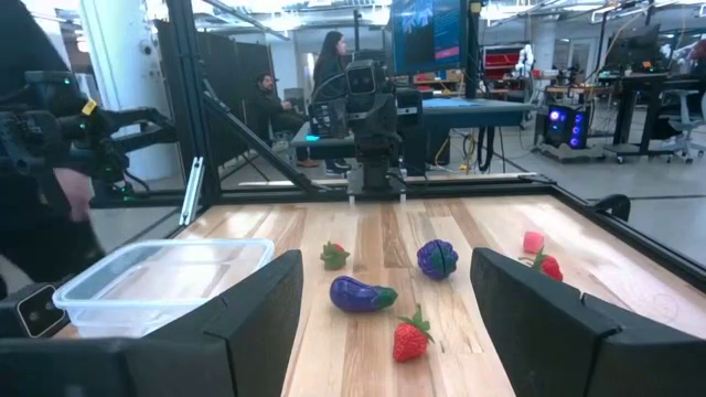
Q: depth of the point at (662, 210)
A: 2716 millimeters
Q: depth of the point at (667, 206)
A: 2782 millimeters
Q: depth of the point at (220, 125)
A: 753 millimeters
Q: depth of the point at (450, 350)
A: 338 millimeters
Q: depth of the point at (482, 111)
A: 1181 millimeters
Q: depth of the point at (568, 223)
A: 600 millimeters
